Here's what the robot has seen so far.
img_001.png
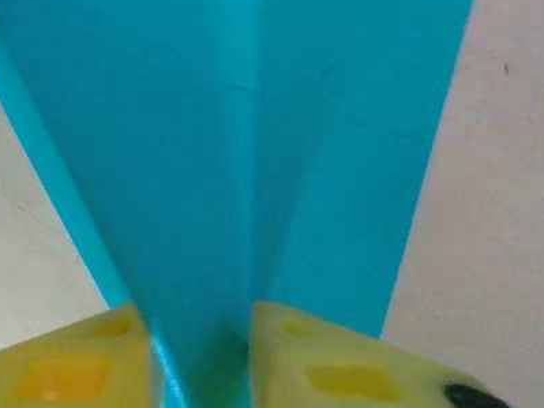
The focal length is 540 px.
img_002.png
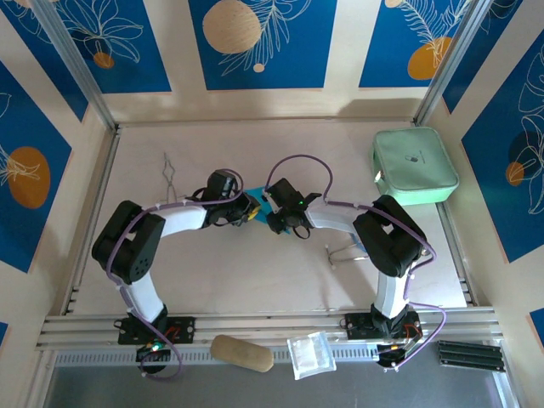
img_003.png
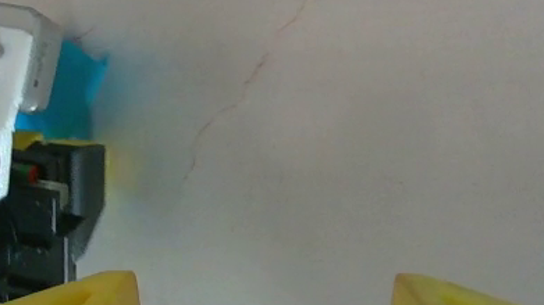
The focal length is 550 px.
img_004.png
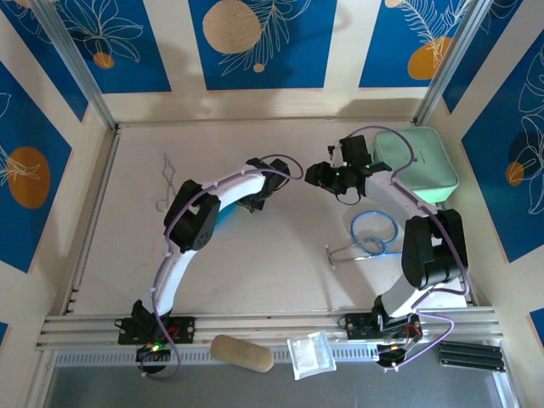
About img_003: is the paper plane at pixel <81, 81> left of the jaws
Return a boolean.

True

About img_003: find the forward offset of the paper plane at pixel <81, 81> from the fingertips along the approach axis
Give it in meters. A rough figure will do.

Approximately 0.21 m.

